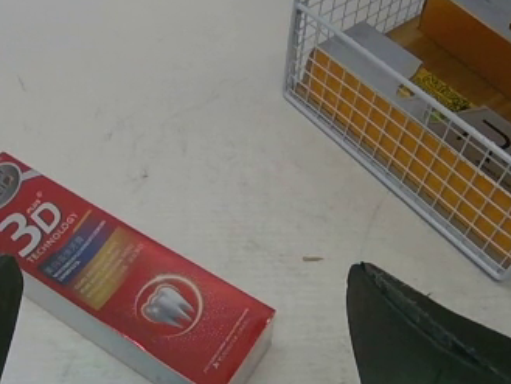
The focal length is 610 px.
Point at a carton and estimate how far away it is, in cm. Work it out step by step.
Pixel: (171, 321)
Edges: (71, 326), (135, 230)
Size in the image = sqrt((135 - 71)**2 + (326 - 230)**2) = 115 px
True size ~ 6.3 cm
Distance = focal length * true size / size in the image = 610 * 6.3 / 115 = 33.4 cm
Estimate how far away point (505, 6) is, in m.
0.423
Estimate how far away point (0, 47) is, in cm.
48.8
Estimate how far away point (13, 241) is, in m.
0.335
